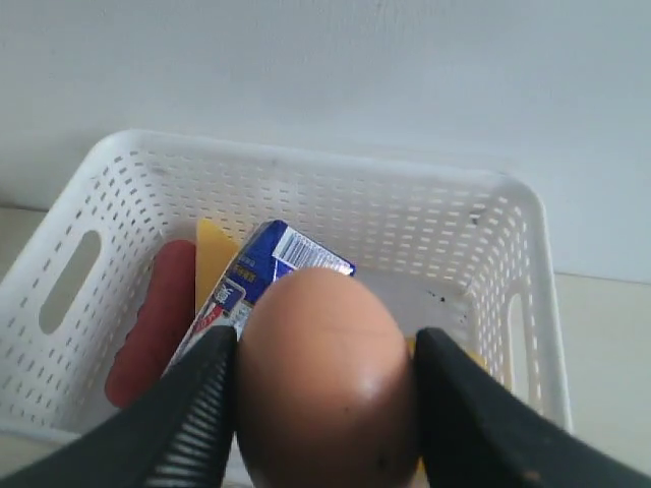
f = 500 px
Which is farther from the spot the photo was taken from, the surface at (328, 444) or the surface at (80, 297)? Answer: The surface at (80, 297) is further.
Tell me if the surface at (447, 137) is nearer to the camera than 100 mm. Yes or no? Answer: No.
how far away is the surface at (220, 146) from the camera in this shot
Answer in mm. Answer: Around 248 mm.
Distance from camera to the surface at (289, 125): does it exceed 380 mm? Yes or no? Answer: No.
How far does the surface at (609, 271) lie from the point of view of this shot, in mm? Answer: 294 mm from the camera.
